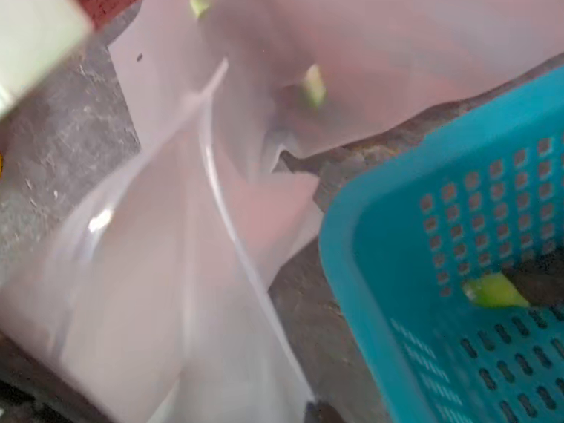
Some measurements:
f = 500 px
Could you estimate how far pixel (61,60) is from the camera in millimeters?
97
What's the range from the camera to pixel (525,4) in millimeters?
383
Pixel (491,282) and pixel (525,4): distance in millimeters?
206
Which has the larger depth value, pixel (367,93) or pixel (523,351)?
pixel (367,93)
